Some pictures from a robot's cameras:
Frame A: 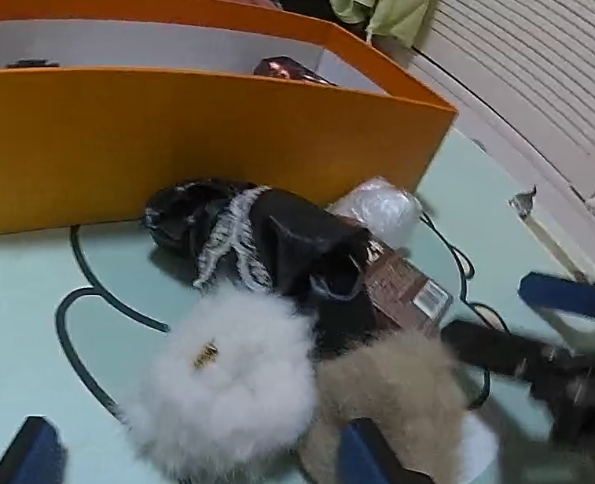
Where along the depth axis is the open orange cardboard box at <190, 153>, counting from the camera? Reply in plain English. 18.4cm, roughly.
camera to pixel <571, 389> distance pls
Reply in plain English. The camera is 14.0cm from pixel <571, 389>.
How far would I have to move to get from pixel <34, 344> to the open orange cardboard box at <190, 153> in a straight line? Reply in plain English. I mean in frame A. 9.3cm
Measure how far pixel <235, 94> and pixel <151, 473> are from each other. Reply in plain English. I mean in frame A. Approximately 13.1cm.
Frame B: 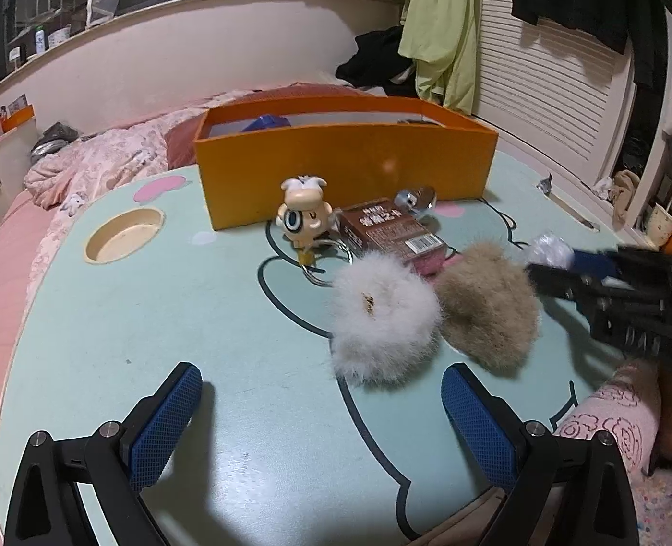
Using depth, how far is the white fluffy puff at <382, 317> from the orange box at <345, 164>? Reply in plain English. Straight line: 12.0cm.
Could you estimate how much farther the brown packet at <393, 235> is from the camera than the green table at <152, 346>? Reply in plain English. The brown packet at <393, 235> is 4.0cm farther back.
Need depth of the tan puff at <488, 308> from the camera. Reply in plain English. Maybe 10.5cm.
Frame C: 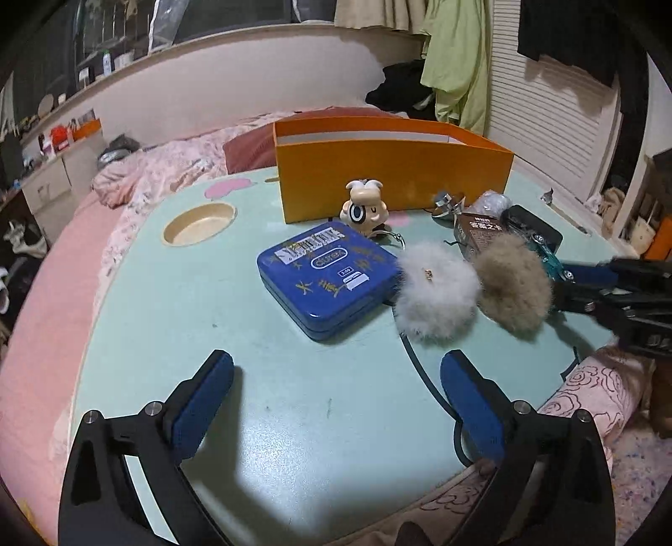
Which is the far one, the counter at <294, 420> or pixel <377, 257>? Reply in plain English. Pixel <377, 257>.
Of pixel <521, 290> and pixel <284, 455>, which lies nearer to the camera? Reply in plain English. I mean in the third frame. That would be pixel <284, 455>.
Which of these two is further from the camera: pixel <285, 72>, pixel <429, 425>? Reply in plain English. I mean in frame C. Pixel <285, 72> lies farther out.
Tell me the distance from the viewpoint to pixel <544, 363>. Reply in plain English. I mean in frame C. I'd estimate 10.8cm.
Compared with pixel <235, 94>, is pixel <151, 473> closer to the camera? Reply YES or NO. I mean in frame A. YES
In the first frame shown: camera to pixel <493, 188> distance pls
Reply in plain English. Pixel <493, 188> sits about 37.7cm away.
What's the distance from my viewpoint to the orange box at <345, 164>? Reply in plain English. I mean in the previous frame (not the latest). About 18.9cm from the camera.
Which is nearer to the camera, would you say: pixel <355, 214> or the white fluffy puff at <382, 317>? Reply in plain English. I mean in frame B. Closer: the white fluffy puff at <382, 317>
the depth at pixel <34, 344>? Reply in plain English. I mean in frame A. I'd estimate 12.8cm.
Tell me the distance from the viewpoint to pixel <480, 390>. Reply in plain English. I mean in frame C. Roughly 7.4cm.
